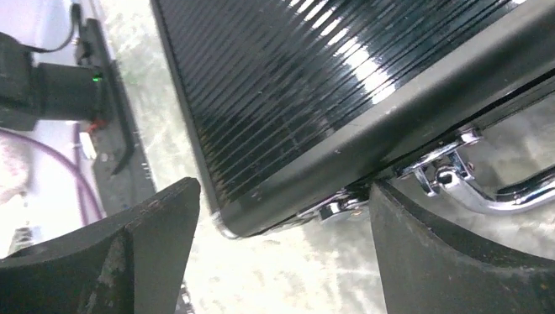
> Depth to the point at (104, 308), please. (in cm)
8.1 cm
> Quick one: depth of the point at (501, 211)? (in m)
0.141 m
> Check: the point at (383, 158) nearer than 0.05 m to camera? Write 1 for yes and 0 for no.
0
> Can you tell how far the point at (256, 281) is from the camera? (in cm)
26.0 cm
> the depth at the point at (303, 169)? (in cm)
13.2 cm
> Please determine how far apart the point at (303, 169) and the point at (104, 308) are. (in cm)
7.5 cm
